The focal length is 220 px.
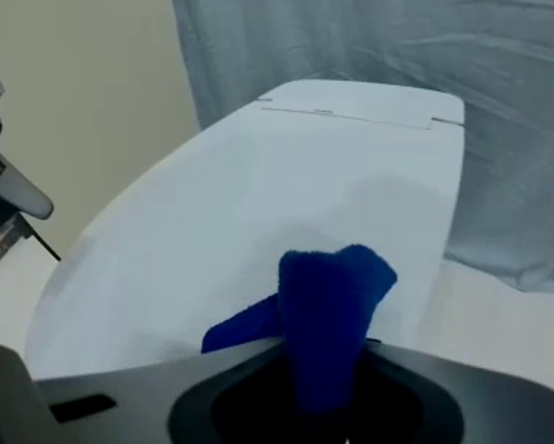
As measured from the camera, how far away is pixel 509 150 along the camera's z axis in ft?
1.09

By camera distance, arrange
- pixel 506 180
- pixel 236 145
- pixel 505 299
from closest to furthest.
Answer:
pixel 236 145 < pixel 506 180 < pixel 505 299

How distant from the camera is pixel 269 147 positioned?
0.29 m

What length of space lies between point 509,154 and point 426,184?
0.43 m

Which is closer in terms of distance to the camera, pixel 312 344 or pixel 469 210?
pixel 312 344

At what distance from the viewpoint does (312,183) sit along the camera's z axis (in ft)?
0.72

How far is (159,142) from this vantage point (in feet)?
3.03

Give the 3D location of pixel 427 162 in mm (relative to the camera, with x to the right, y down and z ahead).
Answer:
(160, -66, 204)

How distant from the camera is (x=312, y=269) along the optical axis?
0.09 metres

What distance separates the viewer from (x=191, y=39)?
2.625 feet

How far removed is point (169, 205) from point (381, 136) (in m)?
0.27

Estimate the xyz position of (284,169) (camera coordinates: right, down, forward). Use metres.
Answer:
(0.007, -0.058, 0.246)

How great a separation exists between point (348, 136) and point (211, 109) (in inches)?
36.29

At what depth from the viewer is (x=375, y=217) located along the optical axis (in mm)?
171

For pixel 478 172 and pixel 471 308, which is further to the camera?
pixel 471 308

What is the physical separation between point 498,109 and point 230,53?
0.84 metres

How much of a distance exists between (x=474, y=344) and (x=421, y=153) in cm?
60.3

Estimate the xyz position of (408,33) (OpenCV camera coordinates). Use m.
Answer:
(0.265, -0.418, 0.351)

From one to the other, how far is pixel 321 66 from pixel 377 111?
346 mm

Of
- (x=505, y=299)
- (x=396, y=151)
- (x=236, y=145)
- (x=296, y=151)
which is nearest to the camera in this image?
(x=396, y=151)

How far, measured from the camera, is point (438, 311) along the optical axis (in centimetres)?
52.2

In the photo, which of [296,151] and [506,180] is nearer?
[296,151]

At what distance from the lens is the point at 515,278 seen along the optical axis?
1.464 feet
